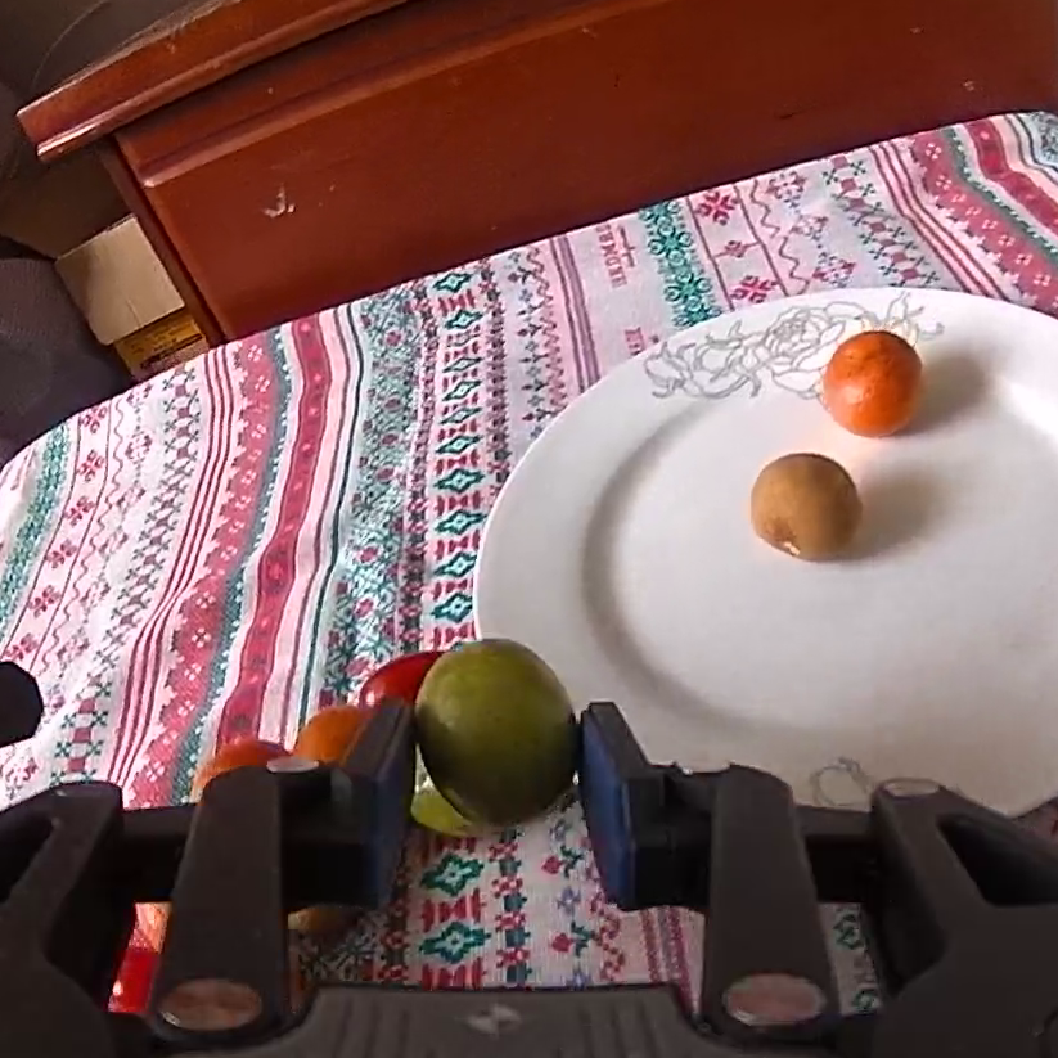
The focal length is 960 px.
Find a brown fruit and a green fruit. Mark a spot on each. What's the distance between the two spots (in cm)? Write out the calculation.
Brown fruit: pixel (800, 507), depth ≈ 23.4 cm
Green fruit: pixel (493, 703), depth ≈ 13.9 cm
Difference across the image ≈ 8.3 cm
Depth difference = 23.4 − 13.9 = 9.5 cm
Straight-line distance = √(difference across the image² + depth difference²) = √(8.3² + 9.5²) = 12.6 cm
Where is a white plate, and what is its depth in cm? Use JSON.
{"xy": [1021, 594], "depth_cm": 20.8}
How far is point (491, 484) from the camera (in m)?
0.320
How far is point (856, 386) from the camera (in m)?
0.255
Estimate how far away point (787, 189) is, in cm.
38.0
